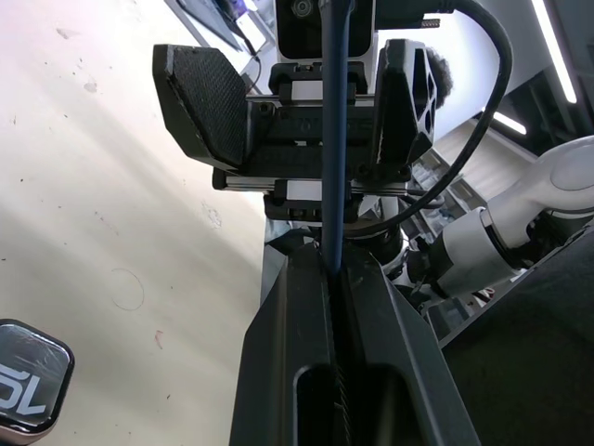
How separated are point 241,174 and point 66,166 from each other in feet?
0.41

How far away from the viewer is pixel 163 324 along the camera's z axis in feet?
0.66

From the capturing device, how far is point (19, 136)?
0.19 meters

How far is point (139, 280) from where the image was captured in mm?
204

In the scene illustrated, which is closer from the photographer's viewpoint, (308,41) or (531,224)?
(308,41)

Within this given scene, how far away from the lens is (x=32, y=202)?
0.17m

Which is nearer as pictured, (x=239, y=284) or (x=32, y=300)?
(x=32, y=300)

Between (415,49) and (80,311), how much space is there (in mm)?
170

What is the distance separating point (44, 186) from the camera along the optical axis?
18.4cm

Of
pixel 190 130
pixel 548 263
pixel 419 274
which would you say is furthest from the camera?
pixel 419 274

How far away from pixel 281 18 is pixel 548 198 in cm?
23.5

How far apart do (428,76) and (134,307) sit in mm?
173

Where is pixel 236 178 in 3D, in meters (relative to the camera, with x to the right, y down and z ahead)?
(-0.023, -0.017, 0.142)

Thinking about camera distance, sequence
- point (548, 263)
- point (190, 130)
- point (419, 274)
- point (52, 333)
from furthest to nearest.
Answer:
point (419, 274) → point (548, 263) → point (52, 333) → point (190, 130)

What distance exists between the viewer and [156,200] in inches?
10.02

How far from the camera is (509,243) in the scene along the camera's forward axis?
291 millimetres

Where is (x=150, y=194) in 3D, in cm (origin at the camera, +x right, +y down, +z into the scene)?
(-10.1, -1.9, 25.3)

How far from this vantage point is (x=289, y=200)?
0.460 ft

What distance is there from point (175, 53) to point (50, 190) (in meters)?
0.14

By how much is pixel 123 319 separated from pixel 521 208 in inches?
11.41

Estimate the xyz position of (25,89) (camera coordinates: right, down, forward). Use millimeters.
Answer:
(-156, -76, 208)

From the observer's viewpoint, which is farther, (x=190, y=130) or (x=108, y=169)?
(x=108, y=169)

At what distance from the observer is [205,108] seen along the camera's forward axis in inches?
3.95
